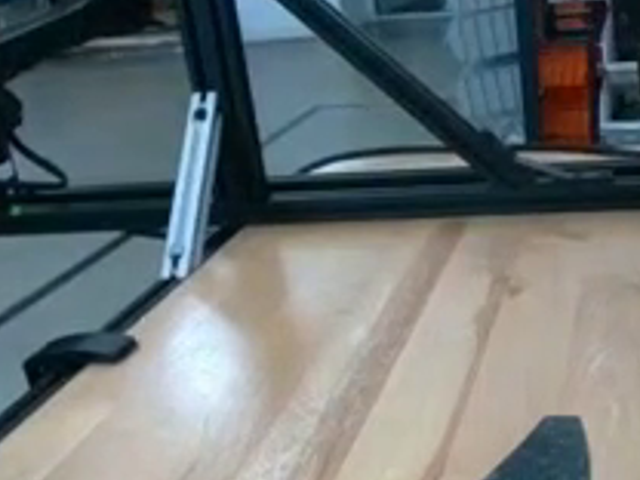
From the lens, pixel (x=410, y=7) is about 495.2 centimeters away.
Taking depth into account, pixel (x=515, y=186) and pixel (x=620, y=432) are 34.2 centimeters apart.
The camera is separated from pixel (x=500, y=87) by 265.7 centimeters.
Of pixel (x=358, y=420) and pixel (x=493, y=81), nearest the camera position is pixel (x=358, y=420).
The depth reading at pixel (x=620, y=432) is 42.7 centimeters.
